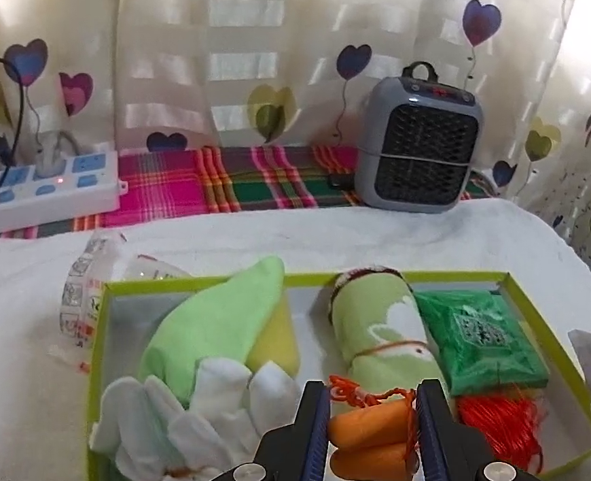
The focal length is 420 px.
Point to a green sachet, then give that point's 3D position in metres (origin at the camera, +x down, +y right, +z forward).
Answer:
[484, 340], at (0.056, 0.106, 0.215)

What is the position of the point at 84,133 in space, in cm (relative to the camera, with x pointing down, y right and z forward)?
(-11.9, -23.4, 40.9)

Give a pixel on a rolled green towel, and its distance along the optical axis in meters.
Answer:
(382, 330), 0.206 meters

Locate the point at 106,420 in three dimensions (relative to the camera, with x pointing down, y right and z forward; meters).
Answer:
(0.068, -0.079, 0.145)

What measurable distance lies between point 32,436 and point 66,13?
14.16 inches

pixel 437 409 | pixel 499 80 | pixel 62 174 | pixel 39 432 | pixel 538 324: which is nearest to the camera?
pixel 437 409

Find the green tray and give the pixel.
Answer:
(565, 360)

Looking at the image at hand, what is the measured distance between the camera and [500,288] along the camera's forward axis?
287 mm

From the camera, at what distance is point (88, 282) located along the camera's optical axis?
227mm

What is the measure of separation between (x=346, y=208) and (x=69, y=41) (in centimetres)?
33.2

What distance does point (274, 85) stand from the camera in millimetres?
442

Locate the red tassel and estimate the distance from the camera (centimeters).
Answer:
[500, 425], 15.0 centimeters

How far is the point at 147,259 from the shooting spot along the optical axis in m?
0.259

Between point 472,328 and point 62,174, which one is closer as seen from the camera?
point 472,328

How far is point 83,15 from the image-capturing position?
1.078 feet

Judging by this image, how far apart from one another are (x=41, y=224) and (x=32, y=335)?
5.61 inches

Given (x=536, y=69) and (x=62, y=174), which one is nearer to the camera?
(x=62, y=174)

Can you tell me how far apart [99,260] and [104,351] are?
0.199 ft

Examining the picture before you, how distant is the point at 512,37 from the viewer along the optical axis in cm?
44.8

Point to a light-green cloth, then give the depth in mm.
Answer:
[215,326], 201 mm

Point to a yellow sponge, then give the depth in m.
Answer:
[280,337], 0.209 m

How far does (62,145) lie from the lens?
15.32 inches

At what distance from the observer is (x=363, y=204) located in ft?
1.384
